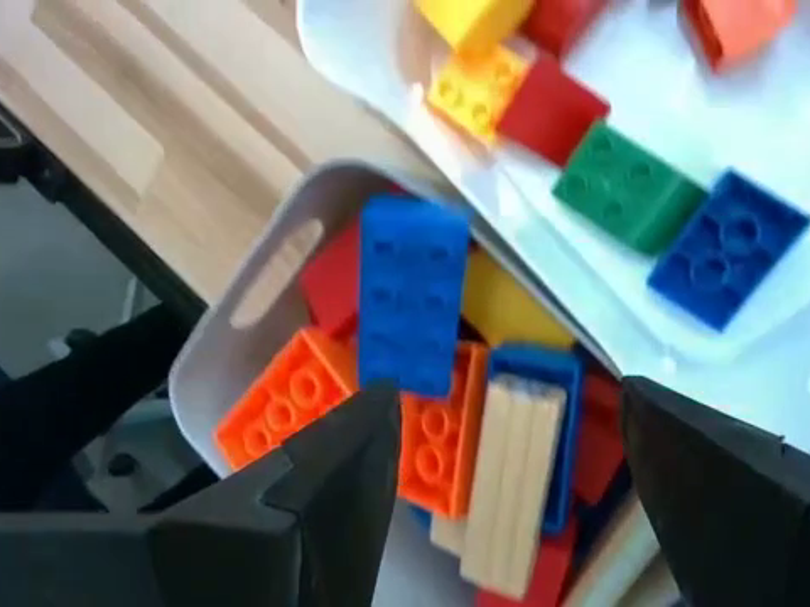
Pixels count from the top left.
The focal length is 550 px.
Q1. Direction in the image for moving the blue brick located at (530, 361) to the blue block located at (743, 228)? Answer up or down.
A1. up

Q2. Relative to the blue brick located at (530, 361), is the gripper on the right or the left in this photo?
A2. left

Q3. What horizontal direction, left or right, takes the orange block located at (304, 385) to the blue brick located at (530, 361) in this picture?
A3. right

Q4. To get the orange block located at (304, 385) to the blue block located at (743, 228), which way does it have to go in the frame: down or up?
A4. up

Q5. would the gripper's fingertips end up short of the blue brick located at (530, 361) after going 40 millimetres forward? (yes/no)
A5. yes

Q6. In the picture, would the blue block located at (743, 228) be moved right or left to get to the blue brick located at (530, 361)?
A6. left

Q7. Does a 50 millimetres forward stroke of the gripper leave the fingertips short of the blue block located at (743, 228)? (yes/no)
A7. yes

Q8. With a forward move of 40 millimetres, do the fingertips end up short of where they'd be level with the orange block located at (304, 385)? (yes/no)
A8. yes

